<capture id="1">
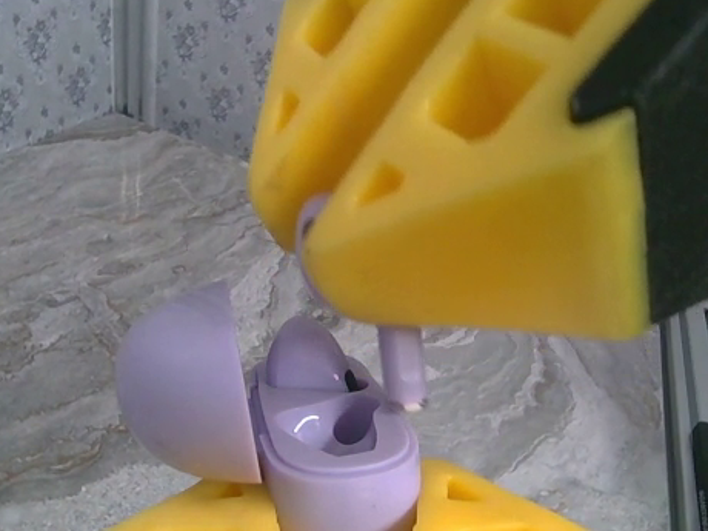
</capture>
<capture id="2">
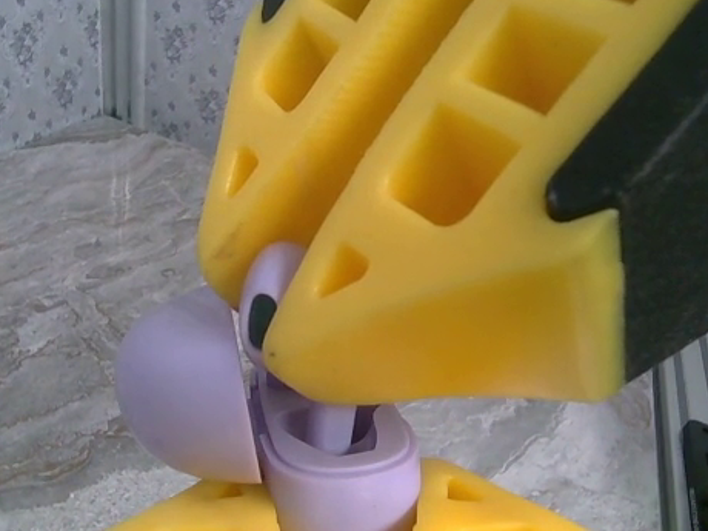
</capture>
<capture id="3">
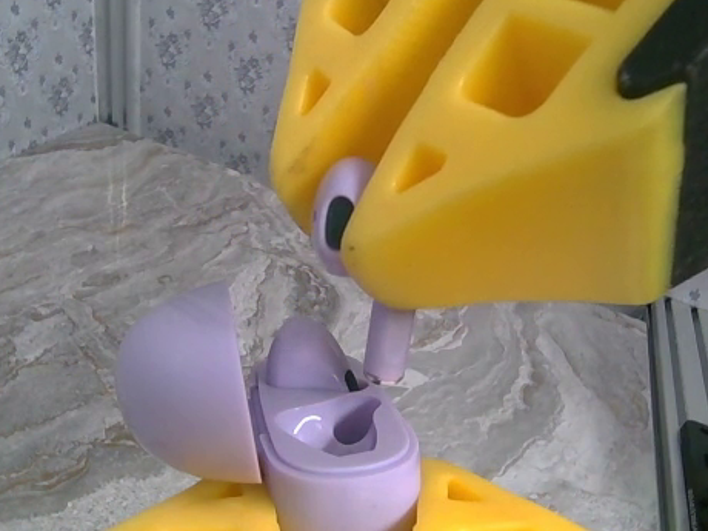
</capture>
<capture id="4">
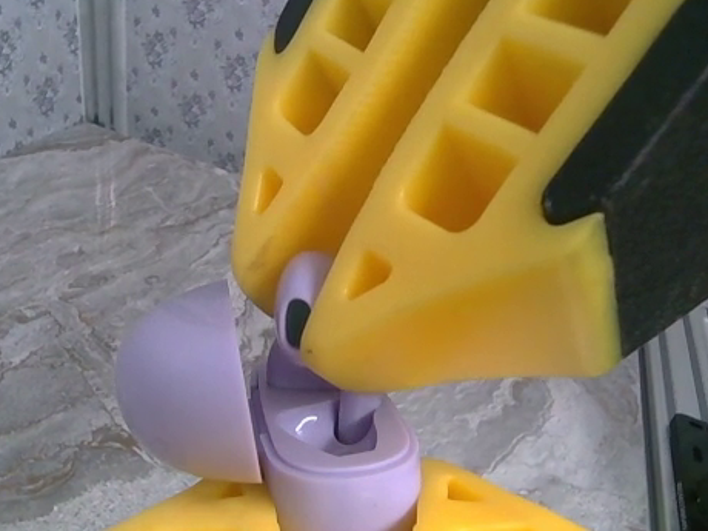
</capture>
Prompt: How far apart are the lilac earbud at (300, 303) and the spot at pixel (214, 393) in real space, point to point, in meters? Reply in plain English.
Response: The lilac earbud at (300, 303) and the spot at pixel (214, 393) are 0.016 m apart.

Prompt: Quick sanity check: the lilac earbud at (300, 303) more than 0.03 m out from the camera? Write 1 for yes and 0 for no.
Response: 1

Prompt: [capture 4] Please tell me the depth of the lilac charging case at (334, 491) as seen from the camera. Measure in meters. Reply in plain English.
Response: From the lens, the lilac charging case at (334, 491) is about 0.070 m away.

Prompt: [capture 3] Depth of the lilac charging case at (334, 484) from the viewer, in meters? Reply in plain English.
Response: Relative to the camera, the lilac charging case at (334, 484) sits at a depth of 0.069 m.

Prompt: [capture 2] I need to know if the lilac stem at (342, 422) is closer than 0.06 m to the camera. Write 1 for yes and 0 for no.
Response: 0

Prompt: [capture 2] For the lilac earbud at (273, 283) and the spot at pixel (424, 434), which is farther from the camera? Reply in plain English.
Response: Of the lilac earbud at (273, 283) and the spot at pixel (424, 434), the more distant from the viewpoint is the spot at pixel (424, 434).

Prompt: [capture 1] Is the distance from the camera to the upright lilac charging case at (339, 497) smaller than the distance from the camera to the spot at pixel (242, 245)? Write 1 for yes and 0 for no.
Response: 1

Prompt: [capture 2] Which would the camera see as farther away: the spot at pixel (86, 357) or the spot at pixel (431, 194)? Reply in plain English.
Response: Of the spot at pixel (86, 357) and the spot at pixel (431, 194), the more remote from the camera is the spot at pixel (86, 357).

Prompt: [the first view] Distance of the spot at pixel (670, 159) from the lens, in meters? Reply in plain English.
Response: The spot at pixel (670, 159) is at a depth of 0.056 m.

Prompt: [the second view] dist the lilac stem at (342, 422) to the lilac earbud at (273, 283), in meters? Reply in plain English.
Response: The distance of the lilac stem at (342, 422) from the lilac earbud at (273, 283) is about 0.021 m.

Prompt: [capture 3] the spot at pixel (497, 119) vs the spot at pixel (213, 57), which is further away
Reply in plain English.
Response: Of the pair the spot at pixel (497, 119) and the spot at pixel (213, 57), the one farther out is the spot at pixel (213, 57).

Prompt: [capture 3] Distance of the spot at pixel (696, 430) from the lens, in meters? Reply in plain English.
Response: Along the camera's viewing axis, the spot at pixel (696, 430) is 0.507 m out.

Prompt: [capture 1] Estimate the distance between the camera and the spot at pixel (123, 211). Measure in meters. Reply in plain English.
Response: The spot at pixel (123, 211) appears at a camera distance of 0.601 m.

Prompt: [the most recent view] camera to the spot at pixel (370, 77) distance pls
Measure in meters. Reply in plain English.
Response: Seen from the camera, the spot at pixel (370, 77) lies at a depth of 0.076 m.

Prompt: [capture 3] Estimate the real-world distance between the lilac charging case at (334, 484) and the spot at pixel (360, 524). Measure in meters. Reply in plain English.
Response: From the lilac charging case at (334, 484) to the spot at pixel (360, 524) it is 0.006 m.

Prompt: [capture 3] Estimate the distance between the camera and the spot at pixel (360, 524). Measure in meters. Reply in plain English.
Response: Seen from the camera, the spot at pixel (360, 524) lies at a depth of 0.071 m.

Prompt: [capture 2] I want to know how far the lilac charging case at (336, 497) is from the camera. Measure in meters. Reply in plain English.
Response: The range from the camera to the lilac charging case at (336, 497) is 0.070 m.

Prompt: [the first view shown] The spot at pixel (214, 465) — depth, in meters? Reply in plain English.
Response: The z-distance from the camera to the spot at pixel (214, 465) is 0.070 m.

